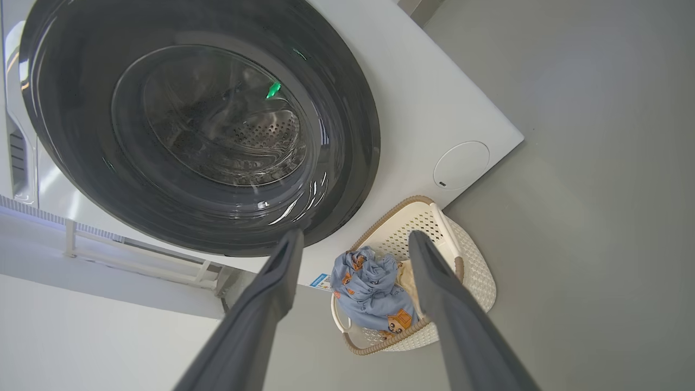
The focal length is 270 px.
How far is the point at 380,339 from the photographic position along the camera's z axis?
0.498 m

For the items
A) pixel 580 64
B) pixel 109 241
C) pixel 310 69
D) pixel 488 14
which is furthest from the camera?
pixel 109 241

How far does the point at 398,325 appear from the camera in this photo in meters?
0.464

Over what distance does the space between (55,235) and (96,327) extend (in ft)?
1.891

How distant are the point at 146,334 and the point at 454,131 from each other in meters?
1.713

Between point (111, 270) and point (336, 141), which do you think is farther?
point (111, 270)

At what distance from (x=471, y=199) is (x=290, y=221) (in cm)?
35.4

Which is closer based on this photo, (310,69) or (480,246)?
(310,69)

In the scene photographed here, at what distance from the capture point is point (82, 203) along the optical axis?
434 millimetres

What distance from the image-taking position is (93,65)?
0.300 m

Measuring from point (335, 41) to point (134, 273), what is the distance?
190.4 centimetres

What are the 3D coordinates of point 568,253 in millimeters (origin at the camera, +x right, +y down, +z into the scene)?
(307, 84, 360)

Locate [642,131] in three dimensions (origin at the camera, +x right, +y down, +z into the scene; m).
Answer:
(0.394, -0.081, 0.337)

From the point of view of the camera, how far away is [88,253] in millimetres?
1442

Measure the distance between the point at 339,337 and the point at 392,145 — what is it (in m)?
0.543

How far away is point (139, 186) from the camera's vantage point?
0.429 metres

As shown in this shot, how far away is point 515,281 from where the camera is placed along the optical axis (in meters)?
0.406

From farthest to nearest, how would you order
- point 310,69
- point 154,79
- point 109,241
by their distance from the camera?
point 109,241 > point 154,79 > point 310,69

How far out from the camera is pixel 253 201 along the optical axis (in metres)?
0.506

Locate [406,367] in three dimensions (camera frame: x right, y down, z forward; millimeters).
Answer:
(116, 336, 506)

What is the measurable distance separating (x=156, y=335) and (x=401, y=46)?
1.734 metres

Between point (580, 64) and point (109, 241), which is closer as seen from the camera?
point (580, 64)

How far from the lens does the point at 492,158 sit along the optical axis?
0.481m
